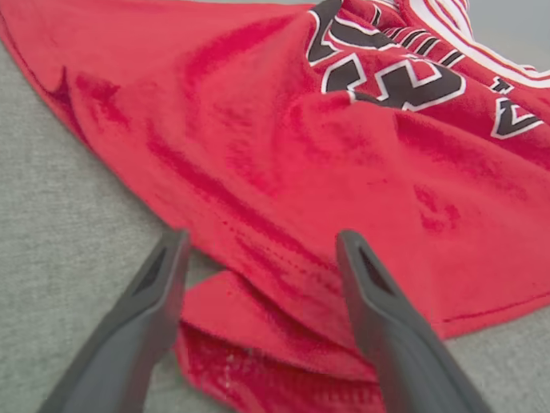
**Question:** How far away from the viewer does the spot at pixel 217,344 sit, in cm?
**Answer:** 11.0 cm

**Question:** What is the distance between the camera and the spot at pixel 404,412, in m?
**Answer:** 0.065 m

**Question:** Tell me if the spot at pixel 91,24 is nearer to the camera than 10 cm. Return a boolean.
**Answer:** false

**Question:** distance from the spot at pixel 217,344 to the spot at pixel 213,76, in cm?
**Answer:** 12.7 cm

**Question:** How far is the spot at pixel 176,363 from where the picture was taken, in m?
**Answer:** 0.103 m

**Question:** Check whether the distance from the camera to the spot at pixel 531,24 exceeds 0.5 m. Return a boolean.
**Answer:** true

